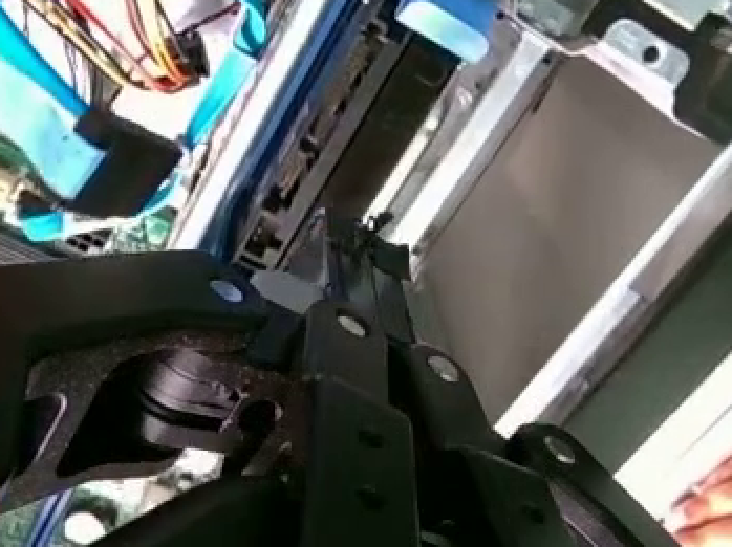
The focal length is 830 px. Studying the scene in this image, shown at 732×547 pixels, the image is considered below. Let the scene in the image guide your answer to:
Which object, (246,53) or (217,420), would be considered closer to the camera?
(217,420)

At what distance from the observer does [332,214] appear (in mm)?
158

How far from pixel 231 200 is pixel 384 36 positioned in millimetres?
46

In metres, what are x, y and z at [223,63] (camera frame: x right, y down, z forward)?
(-0.040, -0.058, 0.232)

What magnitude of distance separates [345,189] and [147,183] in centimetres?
5.9

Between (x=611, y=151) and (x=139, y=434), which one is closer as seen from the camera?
(x=139, y=434)

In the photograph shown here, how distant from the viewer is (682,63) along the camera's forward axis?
15.8 centimetres

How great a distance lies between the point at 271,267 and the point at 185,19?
0.153 m

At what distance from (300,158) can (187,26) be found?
15.1cm

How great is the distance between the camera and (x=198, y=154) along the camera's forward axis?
24.5 centimetres

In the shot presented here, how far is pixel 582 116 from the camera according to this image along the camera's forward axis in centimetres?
26.6

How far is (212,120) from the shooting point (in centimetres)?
23.7

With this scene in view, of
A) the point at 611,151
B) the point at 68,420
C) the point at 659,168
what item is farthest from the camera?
the point at 611,151

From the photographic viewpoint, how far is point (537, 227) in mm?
264

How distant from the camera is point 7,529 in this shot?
384 mm

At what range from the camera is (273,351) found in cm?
11.3

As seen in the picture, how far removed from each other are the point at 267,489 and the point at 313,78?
9.8cm

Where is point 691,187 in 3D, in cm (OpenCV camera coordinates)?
(6.2, -1.6, 16.5)

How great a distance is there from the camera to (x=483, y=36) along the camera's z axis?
0.483ft

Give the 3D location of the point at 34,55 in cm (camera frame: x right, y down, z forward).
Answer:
(-4.6, -3.0, 11.4)

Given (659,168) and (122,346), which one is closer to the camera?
(122,346)

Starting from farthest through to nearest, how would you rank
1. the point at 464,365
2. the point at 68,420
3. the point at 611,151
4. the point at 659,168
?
the point at 464,365 → the point at 611,151 → the point at 659,168 → the point at 68,420

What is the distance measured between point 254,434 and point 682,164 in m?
0.121
